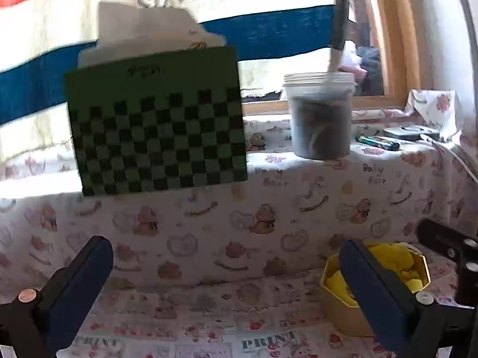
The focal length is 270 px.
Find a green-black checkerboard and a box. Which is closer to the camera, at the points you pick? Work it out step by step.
Green-black checkerboard: pixel (165, 128), depth ~ 24.5 cm
Box: pixel (348, 320), depth ~ 19.8 cm
Comparison: 19.8 < 24.5
Closer: box
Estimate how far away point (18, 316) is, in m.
0.050
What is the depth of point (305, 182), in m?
0.296
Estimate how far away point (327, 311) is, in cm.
23.2
